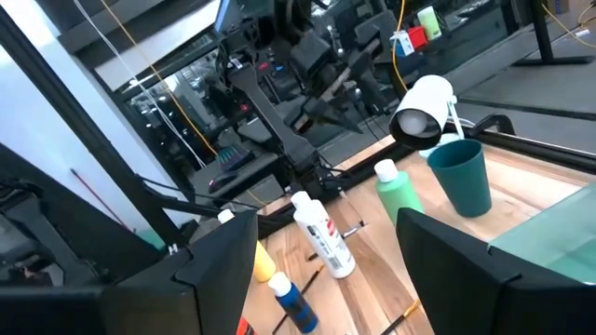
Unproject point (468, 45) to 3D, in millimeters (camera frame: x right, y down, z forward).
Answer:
(2092, -1544, 3780)

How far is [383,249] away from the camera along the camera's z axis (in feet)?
1.71

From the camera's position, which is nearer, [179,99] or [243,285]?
[243,285]

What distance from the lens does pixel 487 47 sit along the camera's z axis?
3.87 meters

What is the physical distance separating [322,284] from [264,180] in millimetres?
722

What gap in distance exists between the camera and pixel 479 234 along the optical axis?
1.463 ft

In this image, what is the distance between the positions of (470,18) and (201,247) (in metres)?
2.90

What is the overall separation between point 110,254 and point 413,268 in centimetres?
317.0

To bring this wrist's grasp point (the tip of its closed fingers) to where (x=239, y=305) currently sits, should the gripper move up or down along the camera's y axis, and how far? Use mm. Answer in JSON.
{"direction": "down", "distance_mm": 21}

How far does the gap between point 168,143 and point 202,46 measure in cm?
122.8

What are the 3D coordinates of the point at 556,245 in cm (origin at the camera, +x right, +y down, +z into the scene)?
(29.9, 9.3, 35.2)

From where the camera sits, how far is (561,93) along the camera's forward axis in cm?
232.4

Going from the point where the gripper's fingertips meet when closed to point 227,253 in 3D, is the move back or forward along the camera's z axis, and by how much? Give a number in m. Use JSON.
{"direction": "back", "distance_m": 0.036}

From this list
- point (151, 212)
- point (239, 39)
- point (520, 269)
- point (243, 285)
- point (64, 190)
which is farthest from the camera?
point (64, 190)

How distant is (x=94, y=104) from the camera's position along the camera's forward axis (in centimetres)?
325.7

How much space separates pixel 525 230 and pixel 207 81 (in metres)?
3.73

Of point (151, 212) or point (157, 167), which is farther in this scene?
point (157, 167)

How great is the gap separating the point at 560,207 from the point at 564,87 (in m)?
2.79

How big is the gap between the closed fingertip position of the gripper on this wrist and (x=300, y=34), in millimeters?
388

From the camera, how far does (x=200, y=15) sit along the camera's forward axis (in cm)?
350.9

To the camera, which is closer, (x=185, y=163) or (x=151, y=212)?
(x=151, y=212)

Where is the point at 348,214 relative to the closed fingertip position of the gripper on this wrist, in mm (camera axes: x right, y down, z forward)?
(90, 87, 561)

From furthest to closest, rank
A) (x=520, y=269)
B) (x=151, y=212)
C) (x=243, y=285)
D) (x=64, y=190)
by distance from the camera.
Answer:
(x=64, y=190) > (x=151, y=212) > (x=243, y=285) > (x=520, y=269)

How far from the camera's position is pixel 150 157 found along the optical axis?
3.51 metres

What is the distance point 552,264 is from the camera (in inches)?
13.91

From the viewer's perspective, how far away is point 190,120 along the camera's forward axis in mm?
3623

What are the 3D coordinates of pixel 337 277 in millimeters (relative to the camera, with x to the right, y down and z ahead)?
(58, 189, 512)
